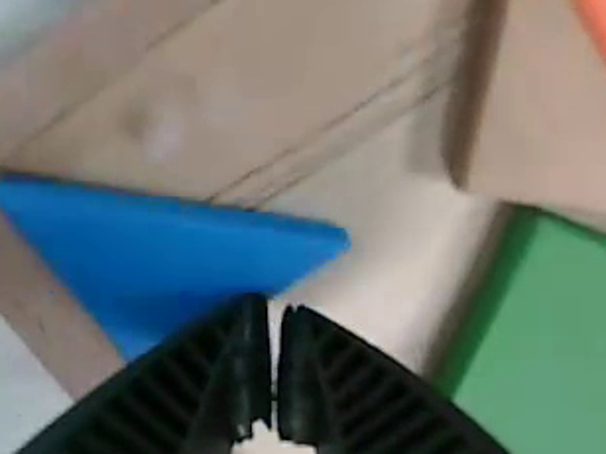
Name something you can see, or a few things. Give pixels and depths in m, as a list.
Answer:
- blue triangle (158,258): 0.125 m

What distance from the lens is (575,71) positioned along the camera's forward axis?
0.12 m

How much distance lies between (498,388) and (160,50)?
6.7cm

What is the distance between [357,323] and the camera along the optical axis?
0.13 metres

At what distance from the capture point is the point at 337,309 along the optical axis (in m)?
0.13

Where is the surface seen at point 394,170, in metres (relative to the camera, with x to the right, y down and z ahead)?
(0.013, -0.008, 0.125)

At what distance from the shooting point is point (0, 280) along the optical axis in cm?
12.5

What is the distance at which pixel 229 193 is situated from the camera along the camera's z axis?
0.13m

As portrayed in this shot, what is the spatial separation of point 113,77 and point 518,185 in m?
0.06

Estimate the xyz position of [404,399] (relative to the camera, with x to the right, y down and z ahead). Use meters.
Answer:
(0.012, 0.021, 0.105)

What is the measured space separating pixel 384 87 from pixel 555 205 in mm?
29

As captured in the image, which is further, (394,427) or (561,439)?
(561,439)

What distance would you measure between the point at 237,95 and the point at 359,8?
2.0 centimetres

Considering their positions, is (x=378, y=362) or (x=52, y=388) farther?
(x=52, y=388)

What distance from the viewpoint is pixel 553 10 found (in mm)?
114

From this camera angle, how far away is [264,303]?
12.5cm

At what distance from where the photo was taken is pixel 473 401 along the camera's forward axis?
5.02 inches
